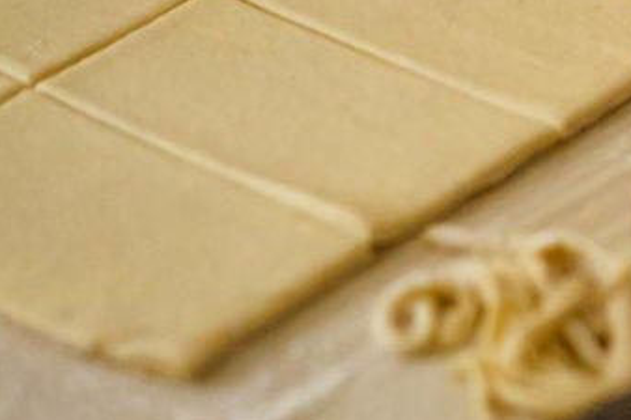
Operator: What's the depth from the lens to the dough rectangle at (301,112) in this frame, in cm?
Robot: 81.4 cm
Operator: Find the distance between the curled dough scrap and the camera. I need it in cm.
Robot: 73.4 cm
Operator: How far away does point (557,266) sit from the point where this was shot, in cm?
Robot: 76.3 cm
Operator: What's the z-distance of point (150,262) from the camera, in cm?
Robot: 76.3 cm
